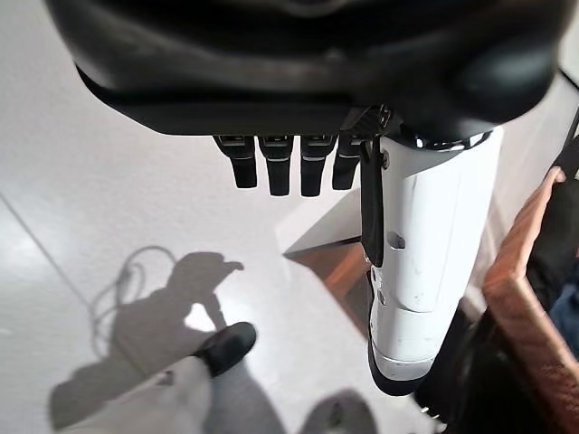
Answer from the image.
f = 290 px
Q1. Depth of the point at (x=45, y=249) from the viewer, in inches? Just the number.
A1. 19.9

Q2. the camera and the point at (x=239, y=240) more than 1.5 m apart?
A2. No.

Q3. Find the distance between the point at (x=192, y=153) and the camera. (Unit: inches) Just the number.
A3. 25.9

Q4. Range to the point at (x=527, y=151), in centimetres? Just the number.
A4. 126.4

